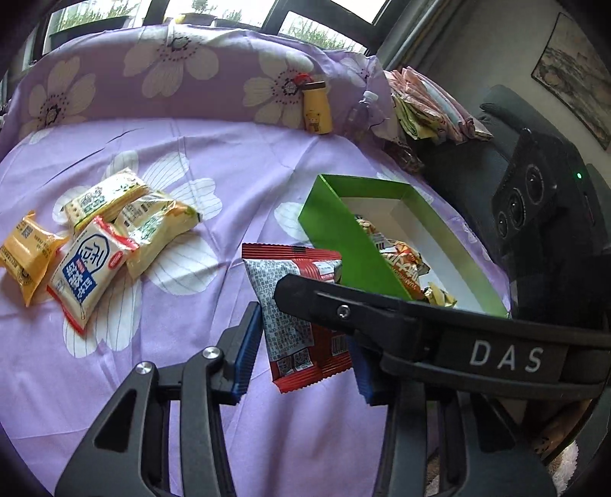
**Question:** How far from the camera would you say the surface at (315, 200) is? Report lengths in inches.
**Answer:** 10.5 in.

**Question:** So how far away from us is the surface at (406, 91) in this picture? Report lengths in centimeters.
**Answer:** 62.7 cm.

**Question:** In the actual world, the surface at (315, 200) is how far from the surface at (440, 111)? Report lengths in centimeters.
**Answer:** 71.7 cm.

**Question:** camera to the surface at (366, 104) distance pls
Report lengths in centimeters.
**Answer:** 53.8 cm.

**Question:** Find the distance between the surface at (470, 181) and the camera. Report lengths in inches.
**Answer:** 27.0 in.

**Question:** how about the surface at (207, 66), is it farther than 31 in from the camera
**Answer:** No.

